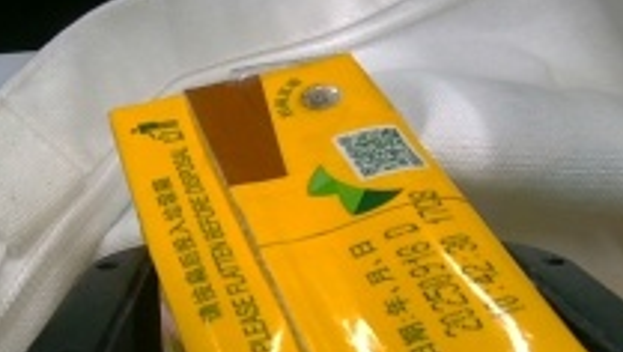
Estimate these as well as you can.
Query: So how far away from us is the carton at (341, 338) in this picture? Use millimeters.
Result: 60 mm
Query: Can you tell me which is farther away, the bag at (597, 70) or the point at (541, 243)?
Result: The bag at (597, 70)
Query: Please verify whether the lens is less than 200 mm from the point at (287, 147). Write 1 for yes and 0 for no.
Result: 1
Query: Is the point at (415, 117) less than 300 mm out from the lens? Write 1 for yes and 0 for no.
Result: 1
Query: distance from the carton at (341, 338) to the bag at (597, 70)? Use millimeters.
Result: 153 mm
